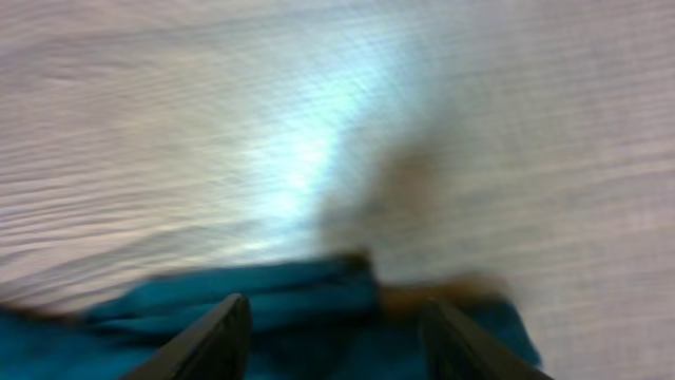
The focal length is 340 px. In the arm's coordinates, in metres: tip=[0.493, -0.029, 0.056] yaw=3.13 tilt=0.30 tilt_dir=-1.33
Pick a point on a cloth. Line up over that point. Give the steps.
Cloth: pixel (324, 338)
Where the gripper would land: (345, 244)
Gap right in the image ≈ -0.009 m
Gap up in the image ≈ -0.047 m
Image right, in the arm's axes = (cos(yaw), sin(yaw)) = (cos(3.13), sin(3.13)) = (-1.000, 0.012)
Image up, in the arm's axes = (-sin(yaw), cos(yaw)) = (-0.012, -1.000)
Move = gap right × image right + gap up × image up = -0.009 × (-1.000, 0.012) + (-0.047) × (-0.012, -1.000) = (0.010, 0.047) m
New position = tip + move = (0.493, -0.029) + (0.010, 0.047) = (0.503, 0.018) m
Length of the move = √(0.010² + 0.047²) = 0.048 m
Lined up before the move (within 0.02 m)? 0.048 ≥ 0.02, so no
